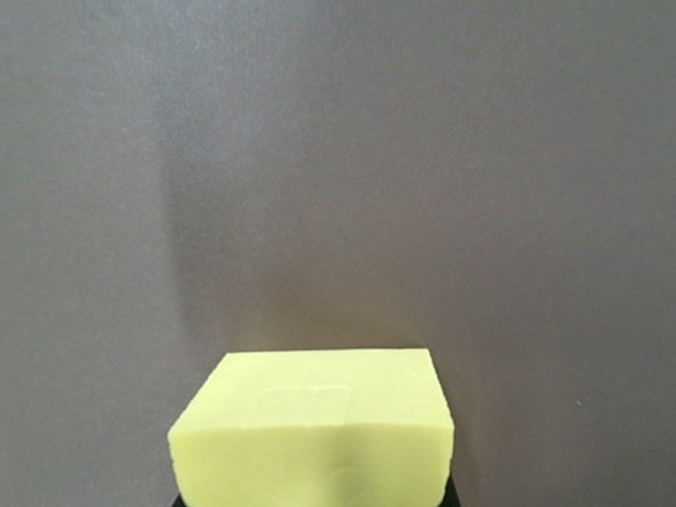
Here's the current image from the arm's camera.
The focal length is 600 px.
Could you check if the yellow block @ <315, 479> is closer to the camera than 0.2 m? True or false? true
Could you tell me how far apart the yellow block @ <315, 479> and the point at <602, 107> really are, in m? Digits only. 0.134
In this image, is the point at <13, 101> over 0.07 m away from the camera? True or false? true
